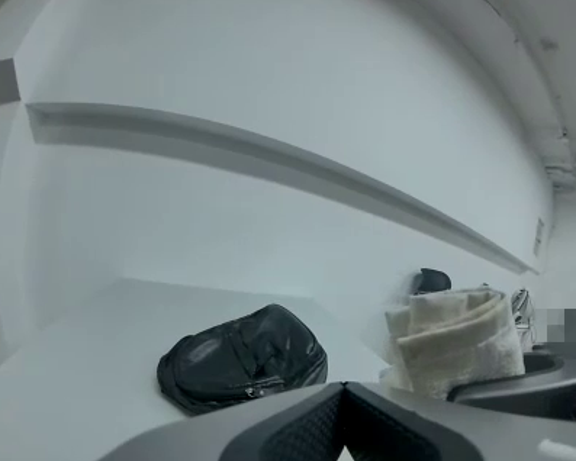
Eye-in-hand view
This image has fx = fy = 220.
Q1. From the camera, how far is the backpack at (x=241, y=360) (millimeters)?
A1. 412 millimeters.

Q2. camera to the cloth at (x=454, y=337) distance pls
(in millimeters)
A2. 86 millimeters.

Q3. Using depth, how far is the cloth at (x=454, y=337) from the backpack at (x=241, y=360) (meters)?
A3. 0.433 meters.

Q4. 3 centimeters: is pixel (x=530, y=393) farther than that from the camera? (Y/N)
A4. Y.

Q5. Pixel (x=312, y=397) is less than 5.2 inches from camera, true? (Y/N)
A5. Y.

